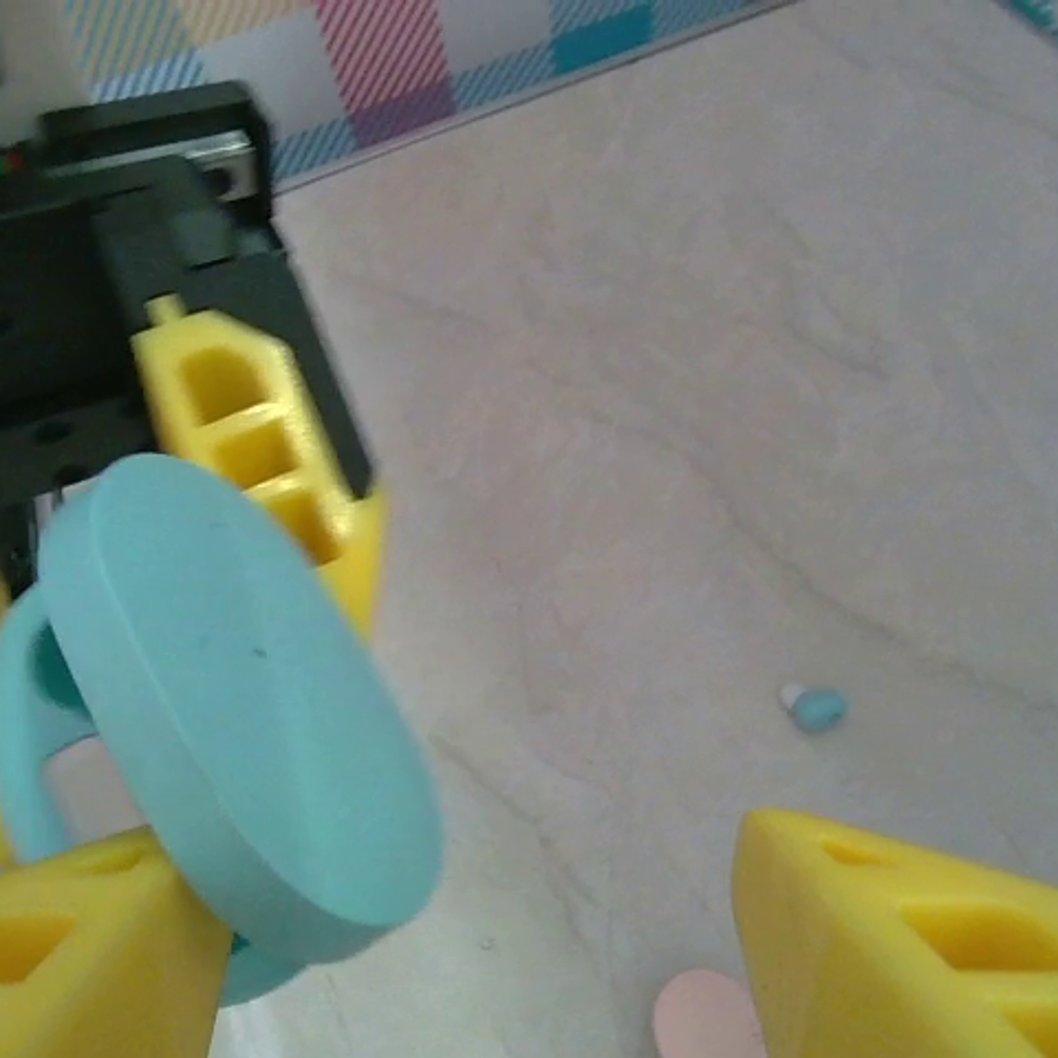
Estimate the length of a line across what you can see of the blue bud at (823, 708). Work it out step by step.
Actual span ≈ 2.7 cm
Opposite edges: (783, 708), (847, 708)
Span in pixels = 847 − 783 = 64 px
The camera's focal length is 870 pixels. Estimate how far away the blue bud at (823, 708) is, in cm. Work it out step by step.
Depth = focal length × actual span / span in pixels = 870 × 2.7 / 64 = 36.7 cm
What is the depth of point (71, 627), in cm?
7.9
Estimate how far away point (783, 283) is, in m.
0.513
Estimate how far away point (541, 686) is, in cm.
42.0
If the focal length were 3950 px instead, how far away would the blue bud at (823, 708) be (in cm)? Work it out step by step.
Depth = focal length × actual span / span in pixels = 3950 × 2.7 / 64 = 166.6 cm
